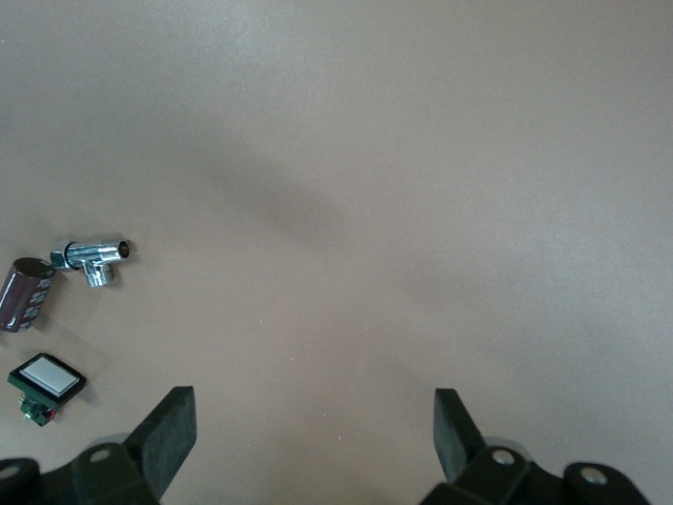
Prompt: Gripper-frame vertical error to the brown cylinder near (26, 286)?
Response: up: 2.3cm

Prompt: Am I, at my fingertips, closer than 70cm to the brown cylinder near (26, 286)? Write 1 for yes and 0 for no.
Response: 1

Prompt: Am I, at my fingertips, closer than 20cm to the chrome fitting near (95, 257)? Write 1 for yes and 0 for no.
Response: 0

